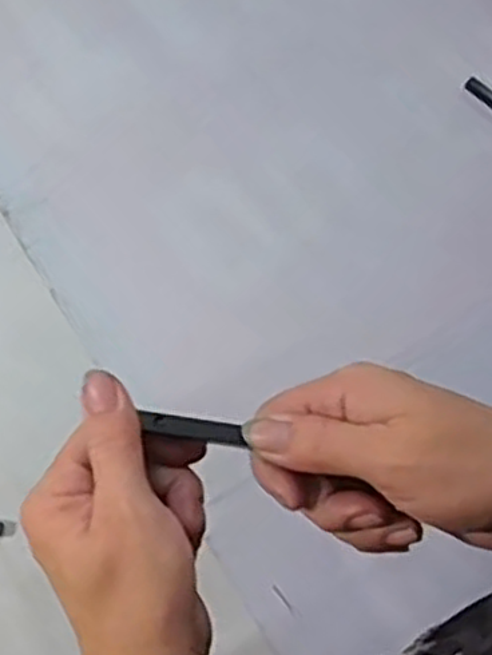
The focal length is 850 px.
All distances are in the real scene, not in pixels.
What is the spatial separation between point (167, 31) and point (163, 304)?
0.239 m

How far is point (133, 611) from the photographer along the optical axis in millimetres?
298

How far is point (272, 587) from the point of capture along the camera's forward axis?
20.89 inches

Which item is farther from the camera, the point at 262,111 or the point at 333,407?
the point at 262,111

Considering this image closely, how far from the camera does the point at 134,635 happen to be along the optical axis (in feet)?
0.978

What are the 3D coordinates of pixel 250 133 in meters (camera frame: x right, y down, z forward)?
(0.003, -0.148, 0.645)

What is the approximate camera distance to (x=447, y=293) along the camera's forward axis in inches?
25.02

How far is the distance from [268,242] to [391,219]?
9.4cm

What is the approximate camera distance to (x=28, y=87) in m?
0.649

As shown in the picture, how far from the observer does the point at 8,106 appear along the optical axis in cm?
63.9

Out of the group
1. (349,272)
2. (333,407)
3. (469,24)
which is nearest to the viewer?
(333,407)

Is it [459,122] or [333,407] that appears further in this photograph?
[459,122]

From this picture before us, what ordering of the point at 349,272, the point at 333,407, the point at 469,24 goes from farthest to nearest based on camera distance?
the point at 469,24 → the point at 349,272 → the point at 333,407

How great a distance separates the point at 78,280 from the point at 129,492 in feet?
1.004

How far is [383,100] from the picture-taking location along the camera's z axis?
66.8 cm

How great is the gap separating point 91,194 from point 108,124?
6.1 centimetres

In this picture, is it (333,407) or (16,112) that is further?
(16,112)

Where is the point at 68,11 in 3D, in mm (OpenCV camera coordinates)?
(-146, -262, 682)

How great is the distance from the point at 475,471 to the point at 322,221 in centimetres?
35.8

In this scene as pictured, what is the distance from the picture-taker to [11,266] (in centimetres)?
58.9

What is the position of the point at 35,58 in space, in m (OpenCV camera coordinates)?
(-0.168, -0.216, 0.660)

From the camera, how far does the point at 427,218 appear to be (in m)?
0.650

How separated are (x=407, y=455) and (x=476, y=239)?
0.378m
